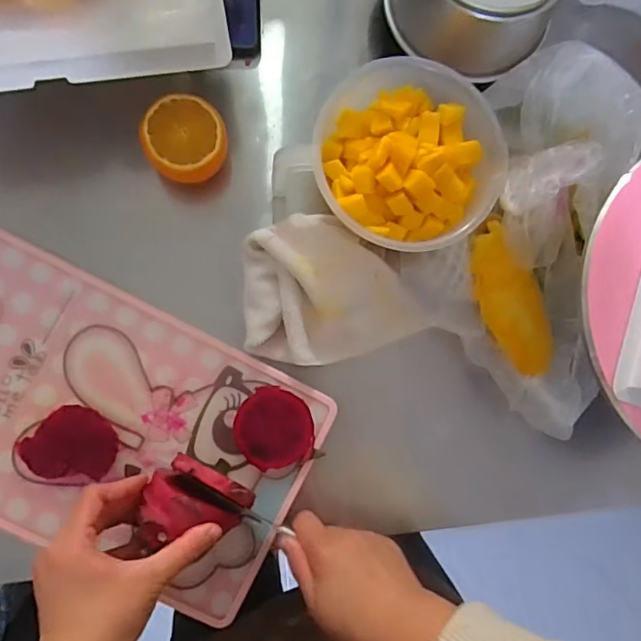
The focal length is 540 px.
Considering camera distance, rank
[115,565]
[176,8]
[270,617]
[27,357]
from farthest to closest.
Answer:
[270,617] → [27,357] → [176,8] → [115,565]

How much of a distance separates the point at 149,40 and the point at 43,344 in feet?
0.878

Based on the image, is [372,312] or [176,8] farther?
[372,312]

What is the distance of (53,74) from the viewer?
41.2 cm

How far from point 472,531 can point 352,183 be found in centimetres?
103.4

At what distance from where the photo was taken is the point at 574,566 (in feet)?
3.933

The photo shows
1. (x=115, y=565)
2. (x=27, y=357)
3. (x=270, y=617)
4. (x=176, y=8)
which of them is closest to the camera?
(x=115, y=565)

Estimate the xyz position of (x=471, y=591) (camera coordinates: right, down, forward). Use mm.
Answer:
(337, 606, 1200)

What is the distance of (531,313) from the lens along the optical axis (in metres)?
0.509

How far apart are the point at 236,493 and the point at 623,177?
39.7 cm

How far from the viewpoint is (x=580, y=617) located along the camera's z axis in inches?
46.90

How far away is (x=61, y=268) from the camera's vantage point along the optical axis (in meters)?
0.476

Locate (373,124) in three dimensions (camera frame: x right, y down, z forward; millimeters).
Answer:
(45, -165, 452)

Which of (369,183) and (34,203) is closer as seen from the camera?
(369,183)

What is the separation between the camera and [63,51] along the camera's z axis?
40.5 cm

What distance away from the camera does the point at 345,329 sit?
495 millimetres

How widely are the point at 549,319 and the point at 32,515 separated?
0.503 metres

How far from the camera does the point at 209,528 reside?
0.407 m

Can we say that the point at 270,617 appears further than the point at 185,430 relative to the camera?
Yes

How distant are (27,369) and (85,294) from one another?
8.0 centimetres

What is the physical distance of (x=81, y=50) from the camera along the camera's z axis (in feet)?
1.343

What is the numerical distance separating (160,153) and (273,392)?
22.8cm

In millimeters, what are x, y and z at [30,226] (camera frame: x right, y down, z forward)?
(-329, -106, 609)
